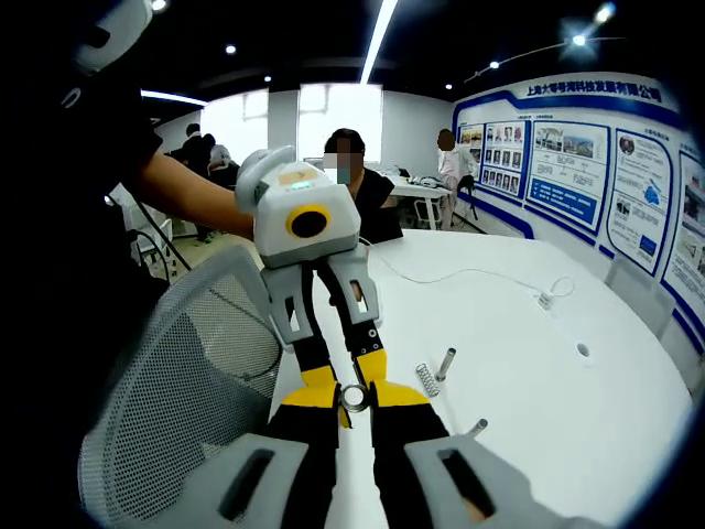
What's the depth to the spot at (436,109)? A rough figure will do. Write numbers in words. three hundred seventy centimetres
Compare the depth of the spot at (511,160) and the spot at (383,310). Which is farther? the spot at (511,160)
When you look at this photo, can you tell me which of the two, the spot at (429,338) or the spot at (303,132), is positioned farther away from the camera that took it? the spot at (303,132)
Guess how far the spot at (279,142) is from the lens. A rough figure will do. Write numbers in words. three hundred ninety-seven centimetres
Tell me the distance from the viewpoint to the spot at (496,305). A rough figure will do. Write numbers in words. forty-five centimetres
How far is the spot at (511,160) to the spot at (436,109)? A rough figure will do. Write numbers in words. two hundred twenty-nine centimetres
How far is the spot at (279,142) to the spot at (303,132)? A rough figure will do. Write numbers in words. fifty-three centimetres
